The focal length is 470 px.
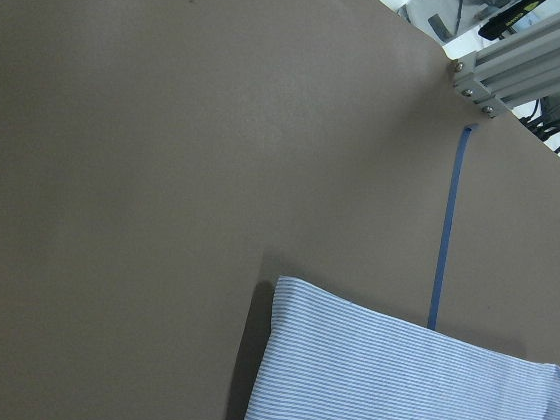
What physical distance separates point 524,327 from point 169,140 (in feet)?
1.283

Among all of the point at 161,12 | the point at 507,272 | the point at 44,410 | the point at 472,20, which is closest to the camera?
the point at 44,410

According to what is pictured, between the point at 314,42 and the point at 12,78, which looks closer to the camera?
the point at 12,78

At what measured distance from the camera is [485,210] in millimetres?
456

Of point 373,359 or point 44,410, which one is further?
point 373,359

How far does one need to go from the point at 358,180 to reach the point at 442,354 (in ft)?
0.534

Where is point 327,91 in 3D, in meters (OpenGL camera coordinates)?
(0.037, 0.093, -0.367)

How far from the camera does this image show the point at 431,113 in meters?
0.433

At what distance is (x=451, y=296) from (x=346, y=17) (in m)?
0.256

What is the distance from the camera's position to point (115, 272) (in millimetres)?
258

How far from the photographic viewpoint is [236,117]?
0.318m

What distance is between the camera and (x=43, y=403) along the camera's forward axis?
0.229 m

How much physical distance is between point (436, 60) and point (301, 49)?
0.529 ft

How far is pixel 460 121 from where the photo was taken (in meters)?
0.455

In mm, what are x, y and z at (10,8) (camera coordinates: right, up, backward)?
(-145, 109, -251)

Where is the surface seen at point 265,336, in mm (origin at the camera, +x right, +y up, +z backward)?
(-10, -83, -304)

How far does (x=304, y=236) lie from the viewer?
0.333 meters

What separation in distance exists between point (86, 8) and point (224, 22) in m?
0.091

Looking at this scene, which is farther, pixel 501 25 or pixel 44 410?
pixel 501 25

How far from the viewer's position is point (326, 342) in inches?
12.67

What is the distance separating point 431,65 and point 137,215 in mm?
318

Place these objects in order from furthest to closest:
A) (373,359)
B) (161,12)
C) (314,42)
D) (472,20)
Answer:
(472,20) → (314,42) → (373,359) → (161,12)

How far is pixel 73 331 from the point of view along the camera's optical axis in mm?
242
